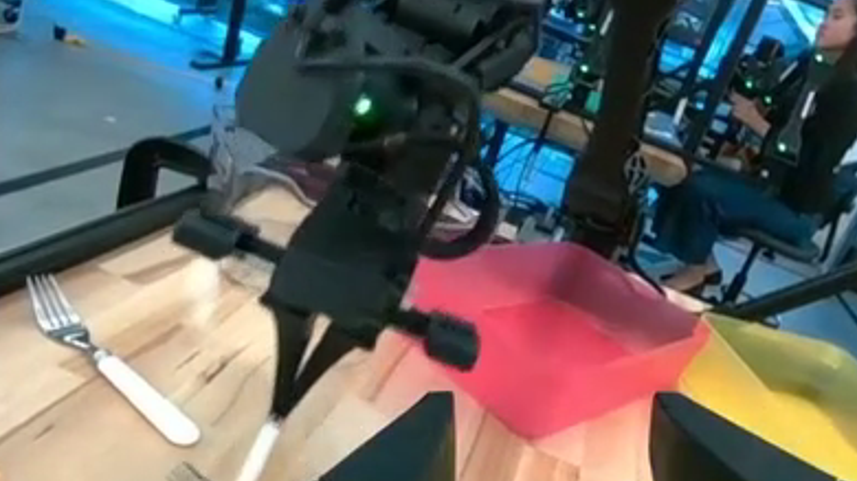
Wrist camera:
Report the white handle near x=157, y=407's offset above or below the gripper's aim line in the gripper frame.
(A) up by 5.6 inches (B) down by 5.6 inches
(B)
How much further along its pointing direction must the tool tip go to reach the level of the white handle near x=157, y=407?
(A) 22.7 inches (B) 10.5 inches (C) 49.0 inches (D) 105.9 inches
(B)
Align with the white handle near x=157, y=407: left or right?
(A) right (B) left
(B)
